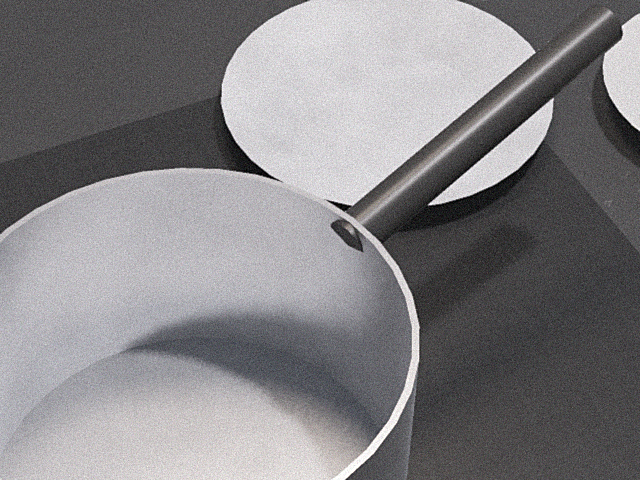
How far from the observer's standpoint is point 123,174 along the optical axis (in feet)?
3.05

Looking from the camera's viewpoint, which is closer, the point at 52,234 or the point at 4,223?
the point at 52,234

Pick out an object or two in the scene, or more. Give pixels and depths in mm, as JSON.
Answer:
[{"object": "plate", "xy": [370, 92], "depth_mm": 972}]

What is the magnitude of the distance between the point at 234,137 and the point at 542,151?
0.17 meters

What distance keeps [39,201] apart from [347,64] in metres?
0.20

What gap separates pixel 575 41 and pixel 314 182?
17.9 centimetres

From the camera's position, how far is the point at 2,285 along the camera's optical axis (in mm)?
750

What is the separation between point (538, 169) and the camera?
933 millimetres

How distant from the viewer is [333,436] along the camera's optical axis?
31.50 inches

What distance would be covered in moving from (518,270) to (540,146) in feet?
0.32

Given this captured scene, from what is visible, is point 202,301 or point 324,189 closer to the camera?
point 202,301

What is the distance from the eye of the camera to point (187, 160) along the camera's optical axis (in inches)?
36.95

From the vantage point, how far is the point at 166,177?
30.17 inches

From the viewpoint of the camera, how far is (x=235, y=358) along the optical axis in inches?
32.82

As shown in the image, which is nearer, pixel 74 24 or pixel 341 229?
pixel 341 229

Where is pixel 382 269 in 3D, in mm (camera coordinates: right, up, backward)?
(27, -13, -734)

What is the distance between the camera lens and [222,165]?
936 mm

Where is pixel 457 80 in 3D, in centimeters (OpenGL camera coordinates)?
(8.0, 9.3, -97.9)
